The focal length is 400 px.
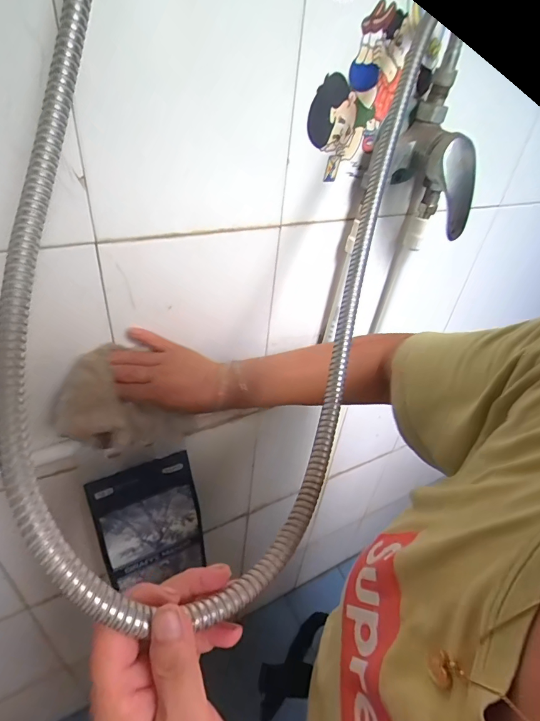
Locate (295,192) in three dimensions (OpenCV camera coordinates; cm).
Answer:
(2.8, -19.1, 44.9)

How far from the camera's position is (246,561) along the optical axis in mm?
893

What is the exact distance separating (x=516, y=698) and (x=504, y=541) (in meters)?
0.06

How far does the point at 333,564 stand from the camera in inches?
50.75

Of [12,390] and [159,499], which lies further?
[159,499]

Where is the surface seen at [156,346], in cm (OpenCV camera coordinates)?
(-12.8, -1.6, 44.7)

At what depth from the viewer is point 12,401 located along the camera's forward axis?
19.7 centimetres

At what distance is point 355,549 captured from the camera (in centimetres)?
128.6

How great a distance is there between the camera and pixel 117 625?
0.19m

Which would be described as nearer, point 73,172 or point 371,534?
point 73,172

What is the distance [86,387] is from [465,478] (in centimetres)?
36.9

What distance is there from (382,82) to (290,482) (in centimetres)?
71.5

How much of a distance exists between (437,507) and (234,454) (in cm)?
66.5

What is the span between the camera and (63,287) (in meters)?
0.39

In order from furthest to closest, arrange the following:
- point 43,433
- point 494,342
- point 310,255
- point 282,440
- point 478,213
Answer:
point 282,440, point 478,213, point 310,255, point 43,433, point 494,342

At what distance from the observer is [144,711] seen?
0.18 meters

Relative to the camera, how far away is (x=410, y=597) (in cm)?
23.6

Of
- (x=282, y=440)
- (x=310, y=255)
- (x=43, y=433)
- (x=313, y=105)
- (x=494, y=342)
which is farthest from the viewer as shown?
(x=282, y=440)

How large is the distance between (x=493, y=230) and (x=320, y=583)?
3.725ft

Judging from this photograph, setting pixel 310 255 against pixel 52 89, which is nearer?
pixel 52 89

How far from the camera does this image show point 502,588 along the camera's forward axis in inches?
7.38

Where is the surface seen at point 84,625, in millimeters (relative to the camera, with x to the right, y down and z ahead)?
(-342, 490, 732)

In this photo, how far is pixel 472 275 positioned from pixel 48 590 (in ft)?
3.12
